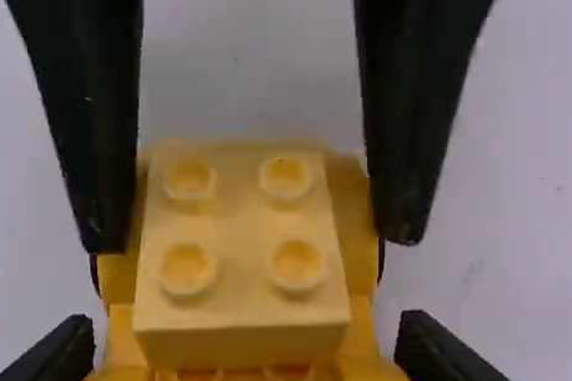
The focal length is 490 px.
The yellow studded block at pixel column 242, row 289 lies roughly 1.0 in from the fingertips.
